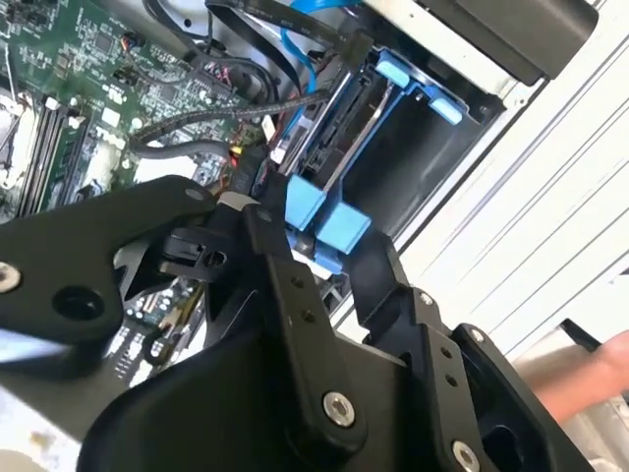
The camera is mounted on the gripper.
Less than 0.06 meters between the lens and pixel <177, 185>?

Nope

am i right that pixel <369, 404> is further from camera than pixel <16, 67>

Nope

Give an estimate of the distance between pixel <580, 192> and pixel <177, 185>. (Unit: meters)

Around 0.381 meters.

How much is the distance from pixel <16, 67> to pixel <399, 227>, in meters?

About 0.338 meters.

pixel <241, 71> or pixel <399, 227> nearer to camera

Pixel <399, 227> is closer to the camera.

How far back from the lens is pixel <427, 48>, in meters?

Roughly 0.164 meters.

